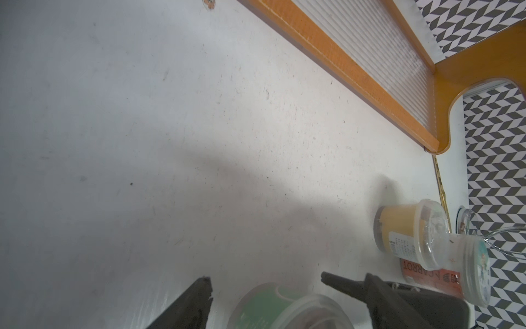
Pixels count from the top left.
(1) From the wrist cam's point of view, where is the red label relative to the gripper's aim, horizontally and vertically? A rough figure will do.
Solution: 22 cm to the right, then 14 cm down
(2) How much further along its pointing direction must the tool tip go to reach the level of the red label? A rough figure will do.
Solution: 10 cm
